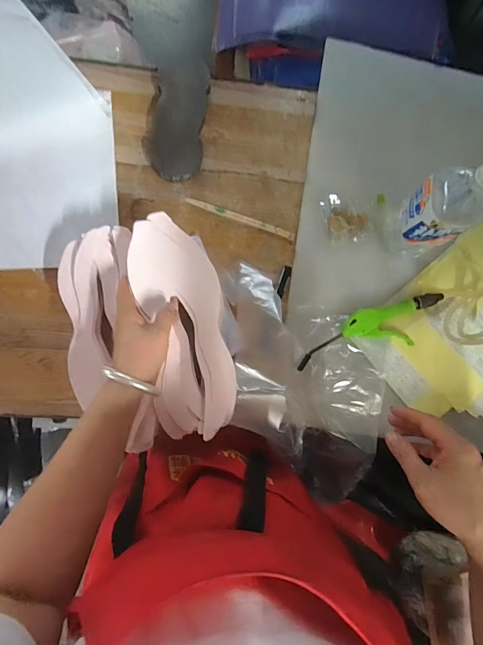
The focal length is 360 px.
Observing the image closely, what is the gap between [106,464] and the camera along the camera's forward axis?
0.354 metres

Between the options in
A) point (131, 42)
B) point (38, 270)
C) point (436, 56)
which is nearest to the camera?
point (38, 270)

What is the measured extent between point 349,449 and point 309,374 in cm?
13.3

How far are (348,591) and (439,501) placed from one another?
0.394 feet

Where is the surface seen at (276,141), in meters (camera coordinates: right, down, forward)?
(0.062, -0.318, 0.633)

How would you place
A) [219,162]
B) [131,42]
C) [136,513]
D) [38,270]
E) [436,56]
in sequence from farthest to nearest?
[436,56]
[131,42]
[219,162]
[38,270]
[136,513]

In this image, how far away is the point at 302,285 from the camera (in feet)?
1.948

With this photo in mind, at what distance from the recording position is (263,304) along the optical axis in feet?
1.793

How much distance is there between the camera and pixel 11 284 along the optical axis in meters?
0.555

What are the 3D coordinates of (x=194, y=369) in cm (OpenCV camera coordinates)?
(-6.1, 6.2, 47.6)

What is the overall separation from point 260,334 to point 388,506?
0.346 m

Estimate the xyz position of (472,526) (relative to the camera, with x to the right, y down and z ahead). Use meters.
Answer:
(0.192, 0.169, 0.298)

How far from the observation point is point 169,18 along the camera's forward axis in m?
1.356

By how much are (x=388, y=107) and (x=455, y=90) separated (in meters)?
0.126

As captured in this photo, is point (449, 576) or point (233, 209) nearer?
point (449, 576)

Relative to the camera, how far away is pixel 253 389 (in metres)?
0.517

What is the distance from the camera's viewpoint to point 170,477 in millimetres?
495

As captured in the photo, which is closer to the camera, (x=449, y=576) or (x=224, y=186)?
(x=449, y=576)

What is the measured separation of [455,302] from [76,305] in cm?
57.7

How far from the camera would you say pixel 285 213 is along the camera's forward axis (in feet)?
2.022

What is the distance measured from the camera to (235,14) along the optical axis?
93.0 cm

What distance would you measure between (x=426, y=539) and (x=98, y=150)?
27.73 inches

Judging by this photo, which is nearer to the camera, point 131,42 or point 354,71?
point 354,71
